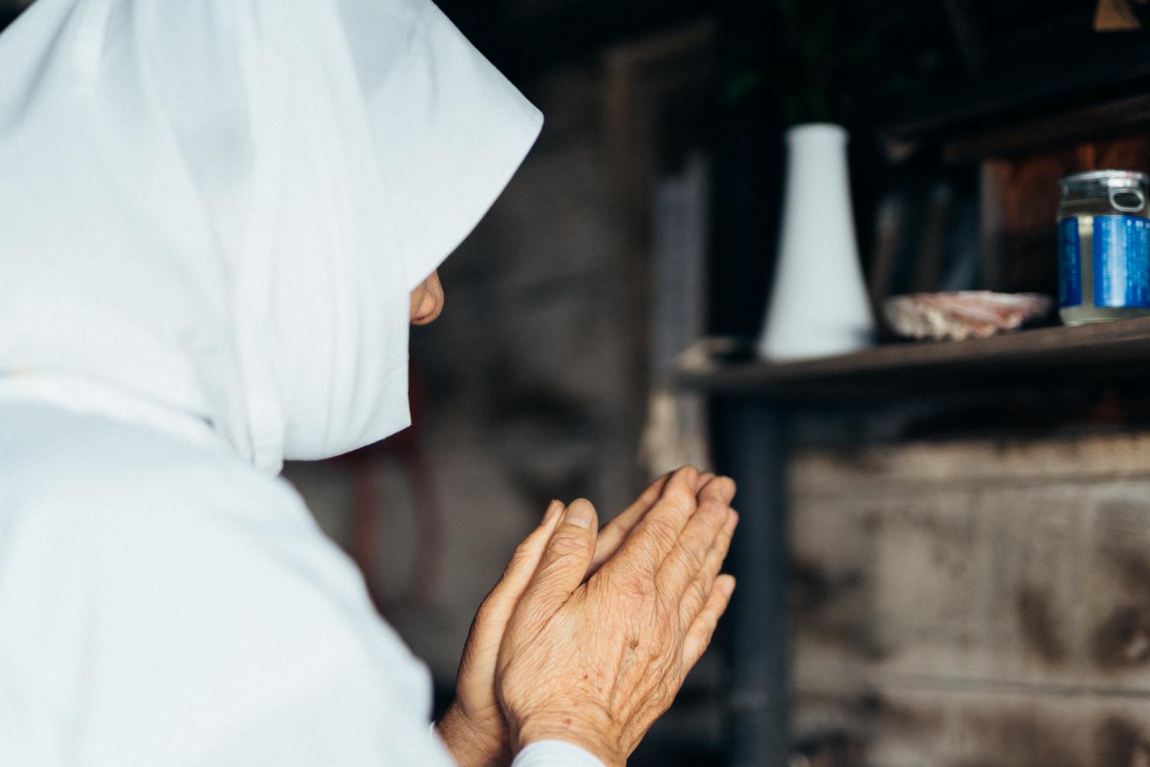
Question: I'd like the real length of the seashell, please. [mm]
Answer: approx. 113 millimeters

Question: I'd like the real length of the white ceramic vase at (817, 254), please. [mm]
Answer: approx. 181 millimeters

Question: For the log: distance between the metal jar lid at (1109, 175) and the seashell at (962, 313)? [mm]
Answer: approx. 132 millimeters

Question: Which is nearest the camera out of the white ceramic vase at (817, 254) and the glass jar?
Answer: the glass jar

Question: What's the depth of the metal jar lid in this frame? [mm]
Answer: approx. 1085 millimeters

